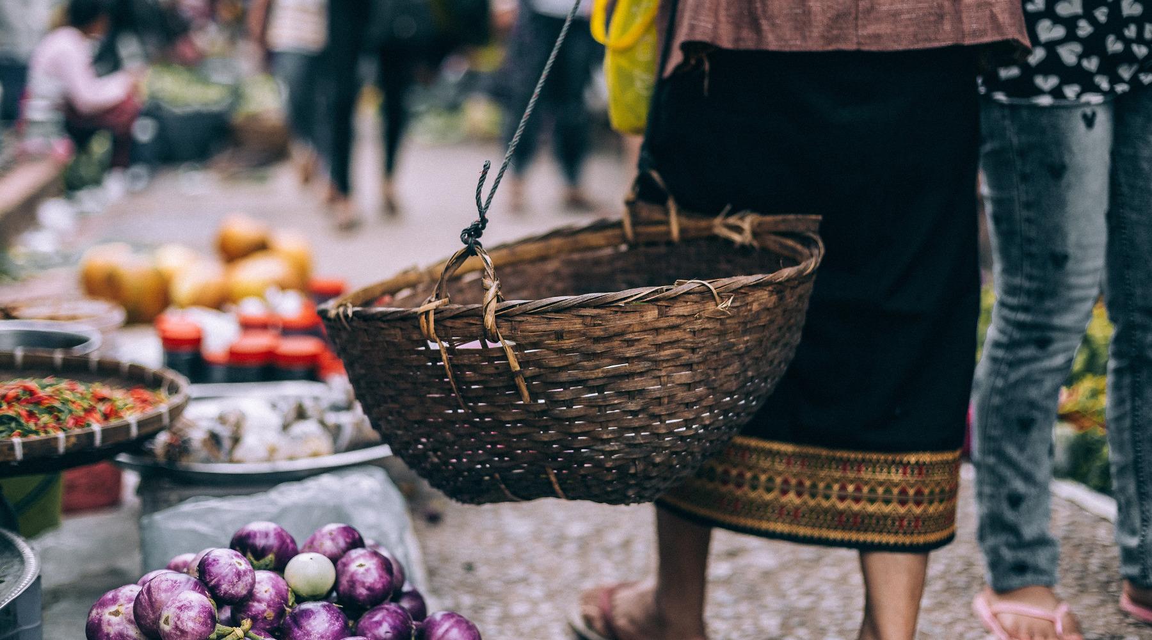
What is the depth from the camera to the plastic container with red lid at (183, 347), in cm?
302.7
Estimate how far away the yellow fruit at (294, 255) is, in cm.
429.7
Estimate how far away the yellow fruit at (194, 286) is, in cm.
393.0
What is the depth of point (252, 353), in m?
3.029
